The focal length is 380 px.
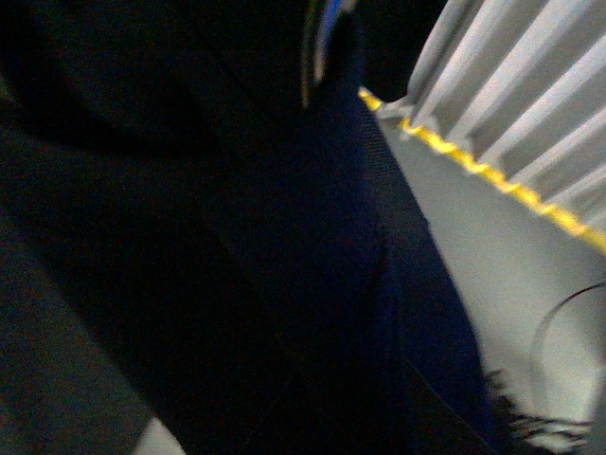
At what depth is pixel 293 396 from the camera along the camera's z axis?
0.062m

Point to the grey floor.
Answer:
(493,274)

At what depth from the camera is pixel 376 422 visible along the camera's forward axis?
6.3 centimetres

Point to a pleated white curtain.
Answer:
(529,95)

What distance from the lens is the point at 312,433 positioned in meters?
0.057

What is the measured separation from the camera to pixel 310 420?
5.9 cm

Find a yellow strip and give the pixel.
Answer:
(493, 176)
